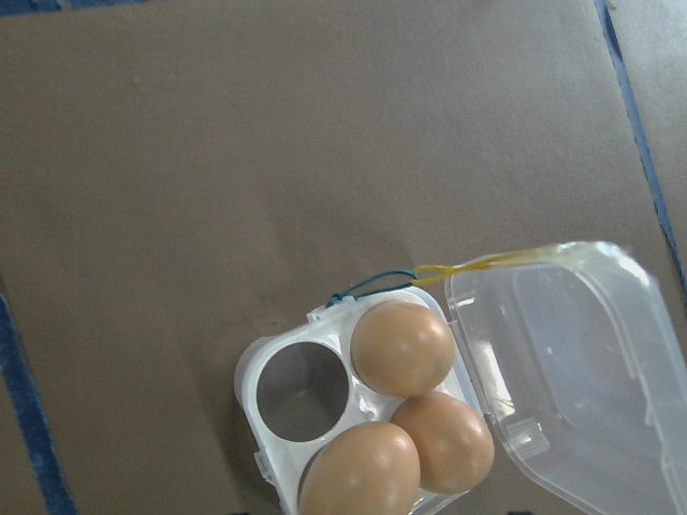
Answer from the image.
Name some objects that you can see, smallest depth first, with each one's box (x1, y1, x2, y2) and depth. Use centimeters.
1. brown egg: [299, 422, 420, 515], 18.8 cm
2. blue tape: [0, 295, 77, 515], 20.2 cm
3. brown egg: [351, 301, 455, 397], 20.8 cm
4. brown egg: [392, 392, 494, 494], 21.1 cm
5. clear plastic egg carton: [235, 288, 481, 515], 24.2 cm

